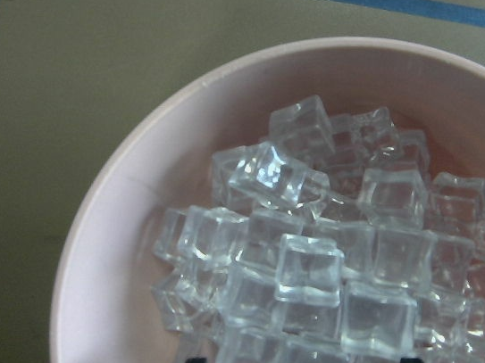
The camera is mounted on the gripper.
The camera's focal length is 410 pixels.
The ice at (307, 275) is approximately 2.5 cm in width.
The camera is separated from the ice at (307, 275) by 16.3 cm.
